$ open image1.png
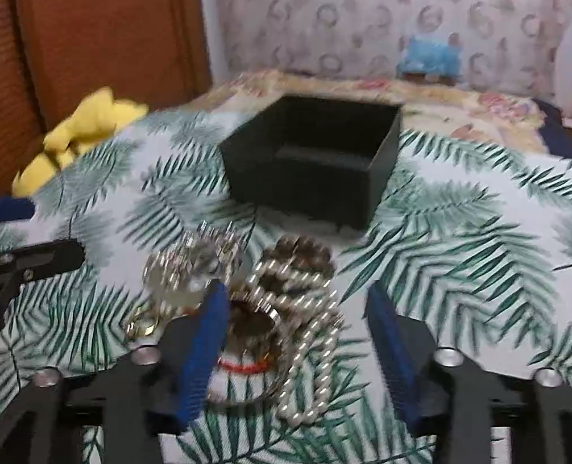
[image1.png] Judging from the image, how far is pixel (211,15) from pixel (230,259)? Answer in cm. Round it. 243
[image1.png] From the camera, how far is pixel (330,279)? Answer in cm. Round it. 23
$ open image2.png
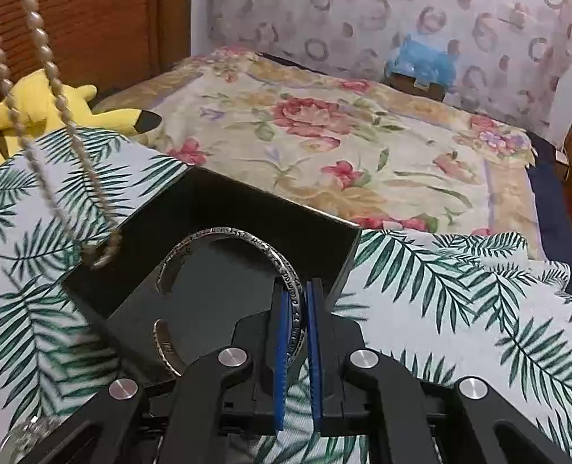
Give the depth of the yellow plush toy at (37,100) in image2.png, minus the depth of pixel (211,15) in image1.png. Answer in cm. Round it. -155
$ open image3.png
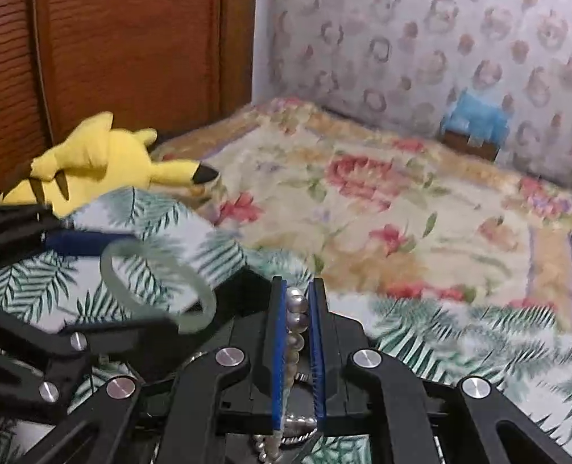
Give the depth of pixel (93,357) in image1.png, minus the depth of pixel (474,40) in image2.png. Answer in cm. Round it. -128
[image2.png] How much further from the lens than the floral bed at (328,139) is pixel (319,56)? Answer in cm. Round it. 94
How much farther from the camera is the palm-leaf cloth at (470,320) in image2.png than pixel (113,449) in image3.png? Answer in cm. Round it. 17
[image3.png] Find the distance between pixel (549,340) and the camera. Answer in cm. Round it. 45
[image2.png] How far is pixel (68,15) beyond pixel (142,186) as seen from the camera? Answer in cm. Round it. 43
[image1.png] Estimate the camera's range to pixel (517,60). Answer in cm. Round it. 152
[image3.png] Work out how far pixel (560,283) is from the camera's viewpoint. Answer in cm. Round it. 71
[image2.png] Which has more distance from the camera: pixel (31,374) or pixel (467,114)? pixel (467,114)
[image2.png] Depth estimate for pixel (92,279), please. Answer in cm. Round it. 19
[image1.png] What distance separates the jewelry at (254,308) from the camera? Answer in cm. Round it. 19
